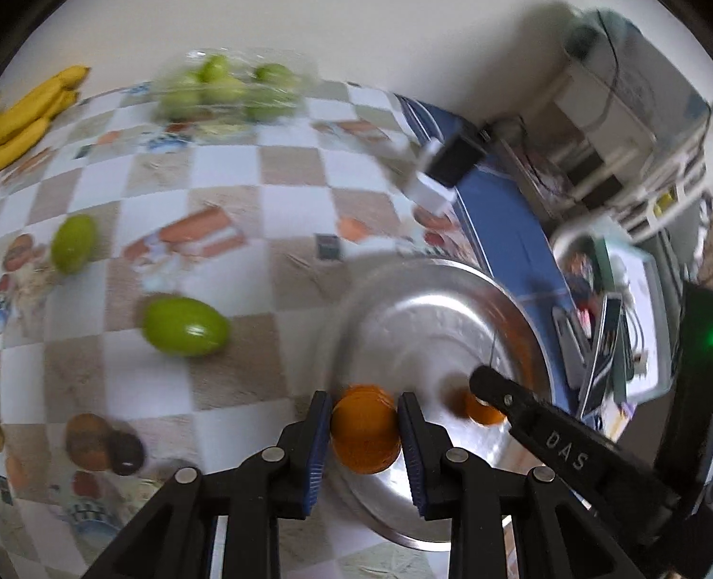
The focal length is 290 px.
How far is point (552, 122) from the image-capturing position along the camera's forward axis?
0.46 meters

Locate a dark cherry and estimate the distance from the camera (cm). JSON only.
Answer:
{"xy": [125, 454], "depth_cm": 11.0}

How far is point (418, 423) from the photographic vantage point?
3.67 inches

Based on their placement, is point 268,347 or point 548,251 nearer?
point 268,347

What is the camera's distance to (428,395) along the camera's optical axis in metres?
0.22

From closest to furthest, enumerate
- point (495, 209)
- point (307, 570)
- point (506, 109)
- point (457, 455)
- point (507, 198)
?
1. point (457, 455)
2. point (307, 570)
3. point (495, 209)
4. point (507, 198)
5. point (506, 109)

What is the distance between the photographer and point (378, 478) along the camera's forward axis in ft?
0.57

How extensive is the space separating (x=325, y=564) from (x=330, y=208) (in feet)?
0.95

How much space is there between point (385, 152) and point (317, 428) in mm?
328

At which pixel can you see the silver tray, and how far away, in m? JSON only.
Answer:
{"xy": [418, 330], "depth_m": 0.237}

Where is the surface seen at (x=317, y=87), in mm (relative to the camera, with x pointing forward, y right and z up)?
(357, -59, 304)

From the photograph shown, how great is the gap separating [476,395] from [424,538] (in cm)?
10.6

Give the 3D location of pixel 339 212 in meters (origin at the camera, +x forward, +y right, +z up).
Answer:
(0.262, -0.016, 0.071)

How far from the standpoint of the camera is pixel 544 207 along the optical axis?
1.503 feet

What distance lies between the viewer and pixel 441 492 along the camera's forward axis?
2.38 inches

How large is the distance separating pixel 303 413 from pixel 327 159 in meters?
0.25

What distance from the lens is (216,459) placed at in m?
0.15

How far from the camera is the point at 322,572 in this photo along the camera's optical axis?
0.13 meters

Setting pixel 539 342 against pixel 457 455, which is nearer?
pixel 457 455
